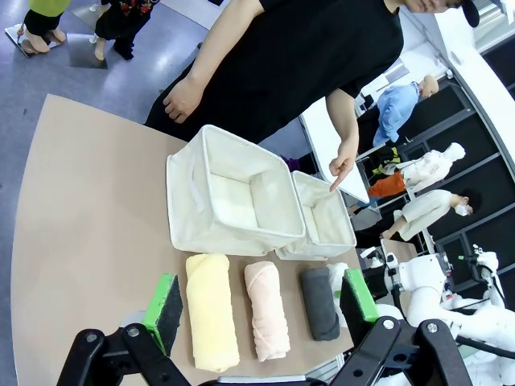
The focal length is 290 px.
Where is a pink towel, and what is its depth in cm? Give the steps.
Pixel: (261, 275)
Opposite edges: (252, 313), (283, 308)
Span in pixels = √((283 − 252)² + (313 − 308)²) = 31 px
True span ≈ 6.4 cm
Depth = focal length × true span / span in pixels = 290 × 6.4 / 31 = 59.9 cm
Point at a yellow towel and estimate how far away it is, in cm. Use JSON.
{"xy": [208, 291], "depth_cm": 48.9}
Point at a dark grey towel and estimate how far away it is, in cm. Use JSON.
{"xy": [323, 318], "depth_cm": 70.8}
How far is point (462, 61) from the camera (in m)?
3.660
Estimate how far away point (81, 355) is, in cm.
7.5
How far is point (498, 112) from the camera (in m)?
3.225
